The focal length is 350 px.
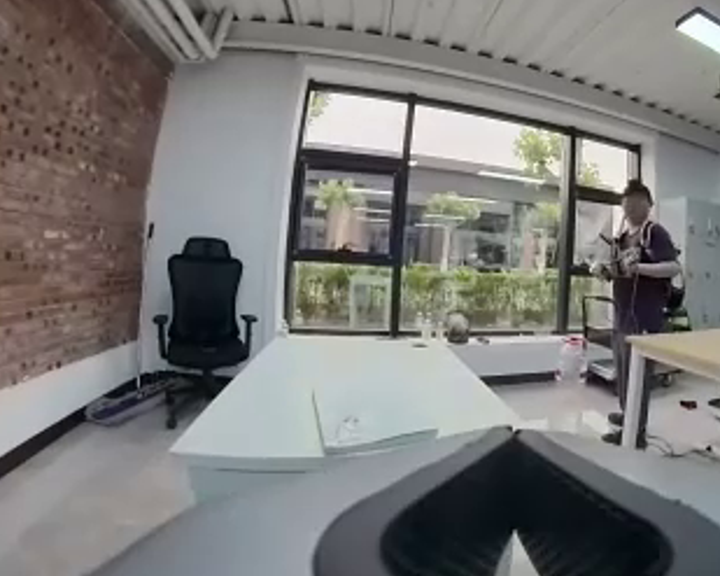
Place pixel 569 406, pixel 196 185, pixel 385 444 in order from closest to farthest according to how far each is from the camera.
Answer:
pixel 385 444, pixel 569 406, pixel 196 185

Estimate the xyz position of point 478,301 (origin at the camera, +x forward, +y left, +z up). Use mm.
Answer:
(3172, -1086, -142)

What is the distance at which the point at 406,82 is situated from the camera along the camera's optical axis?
284.4 centimetres

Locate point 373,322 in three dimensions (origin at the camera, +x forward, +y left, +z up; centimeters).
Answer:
(321.9, -11.7, -31.0)

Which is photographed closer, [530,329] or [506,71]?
[506,71]

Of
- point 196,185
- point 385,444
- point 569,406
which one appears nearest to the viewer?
point 385,444

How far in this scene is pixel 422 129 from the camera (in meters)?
3.08

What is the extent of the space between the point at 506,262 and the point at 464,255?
1.416 ft

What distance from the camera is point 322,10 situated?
2.44 meters

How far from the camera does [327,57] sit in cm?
276.7

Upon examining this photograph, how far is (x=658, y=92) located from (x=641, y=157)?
84.9 cm

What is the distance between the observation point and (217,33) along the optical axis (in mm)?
2553

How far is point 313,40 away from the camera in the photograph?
8.692 feet

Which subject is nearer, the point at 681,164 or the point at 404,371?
the point at 404,371

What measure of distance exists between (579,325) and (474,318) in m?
1.15

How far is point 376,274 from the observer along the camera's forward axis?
3.18 m

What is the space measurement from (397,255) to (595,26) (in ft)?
8.14

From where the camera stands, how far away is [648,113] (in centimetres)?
251.7

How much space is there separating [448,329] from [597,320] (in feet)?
4.70

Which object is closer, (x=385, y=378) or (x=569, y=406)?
(x=385, y=378)

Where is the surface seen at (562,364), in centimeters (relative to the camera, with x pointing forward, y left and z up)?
(249.5, -158.5, -67.1)

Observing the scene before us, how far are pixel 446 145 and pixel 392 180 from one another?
61.7 centimetres

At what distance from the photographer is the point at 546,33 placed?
205.6cm
